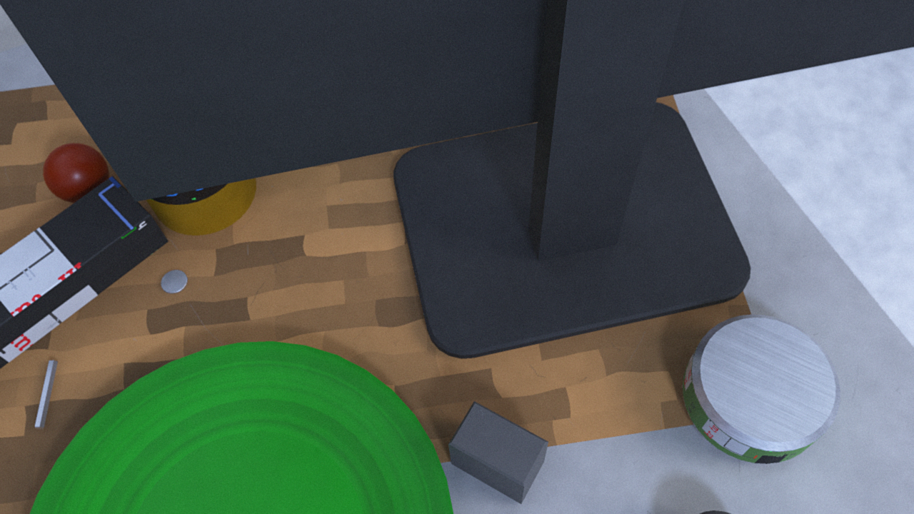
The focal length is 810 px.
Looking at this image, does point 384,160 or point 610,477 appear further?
point 384,160

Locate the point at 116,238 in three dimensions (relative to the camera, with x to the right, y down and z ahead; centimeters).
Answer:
(-22.4, -1.2, 53.4)

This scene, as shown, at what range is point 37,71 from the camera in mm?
659

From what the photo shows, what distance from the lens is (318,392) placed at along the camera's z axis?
1.642 feet

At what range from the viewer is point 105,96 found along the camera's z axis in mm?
370

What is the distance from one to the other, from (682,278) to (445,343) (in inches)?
6.37

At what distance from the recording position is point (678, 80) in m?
0.453

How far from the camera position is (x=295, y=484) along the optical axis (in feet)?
1.586

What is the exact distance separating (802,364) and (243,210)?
38.3 centimetres

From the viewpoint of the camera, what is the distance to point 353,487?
48.1 centimetres

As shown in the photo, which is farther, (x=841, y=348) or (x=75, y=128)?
(x=75, y=128)

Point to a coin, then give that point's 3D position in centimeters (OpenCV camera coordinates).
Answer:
[174,281], at (-19.3, 1.7, 55.6)

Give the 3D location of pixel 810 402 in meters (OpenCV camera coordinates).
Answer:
(0.203, 0.084, 0.466)

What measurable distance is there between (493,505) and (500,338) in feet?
0.338

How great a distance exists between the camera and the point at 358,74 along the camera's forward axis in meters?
0.394

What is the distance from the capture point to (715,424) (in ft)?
1.527

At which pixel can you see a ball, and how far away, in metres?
(74, 170), 0.560 metres

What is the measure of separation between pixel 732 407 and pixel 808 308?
4.44 inches

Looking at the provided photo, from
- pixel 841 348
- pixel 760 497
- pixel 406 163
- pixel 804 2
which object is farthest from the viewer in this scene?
pixel 406 163
